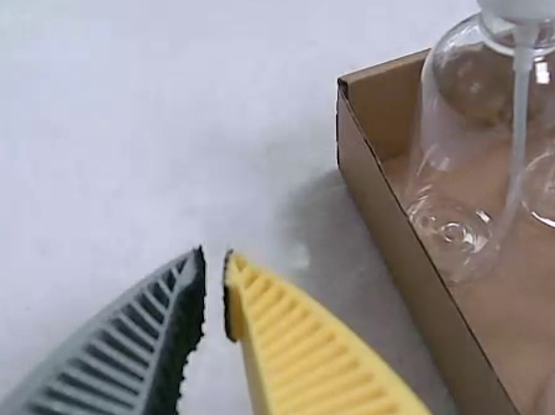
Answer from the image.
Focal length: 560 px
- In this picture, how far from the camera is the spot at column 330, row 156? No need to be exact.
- 25 cm
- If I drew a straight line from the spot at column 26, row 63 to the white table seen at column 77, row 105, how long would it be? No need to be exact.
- 5 cm
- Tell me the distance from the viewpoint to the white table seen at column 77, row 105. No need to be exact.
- 28 cm
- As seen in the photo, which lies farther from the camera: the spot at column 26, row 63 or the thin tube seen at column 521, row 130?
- The spot at column 26, row 63
